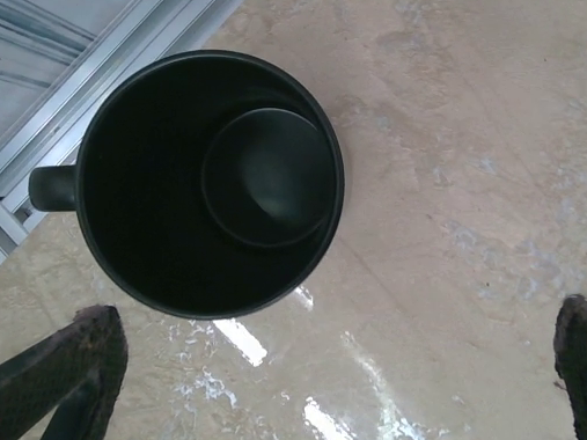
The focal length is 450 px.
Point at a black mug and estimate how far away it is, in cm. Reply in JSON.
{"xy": [214, 184], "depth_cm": 22.8}
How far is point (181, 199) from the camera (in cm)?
20.3
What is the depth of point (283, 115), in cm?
22.5
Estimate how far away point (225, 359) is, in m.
0.23
